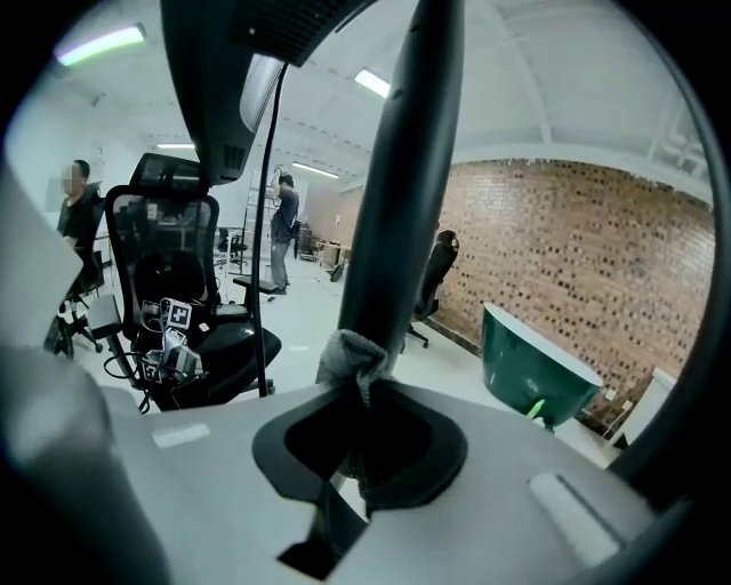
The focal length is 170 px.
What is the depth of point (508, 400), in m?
1.066
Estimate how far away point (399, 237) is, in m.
0.082
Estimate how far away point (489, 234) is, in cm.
176.6
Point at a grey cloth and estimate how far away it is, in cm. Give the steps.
Location: (351, 357)
Edges: (324, 350), (379, 379)
Size in the image = √((379 − 324)² + (379 − 350)²) = 62 px
True size ≈ 3.7 cm
Distance = focal length × true size / size in the image = 170 × 3.7 / 62 = 10.1 cm
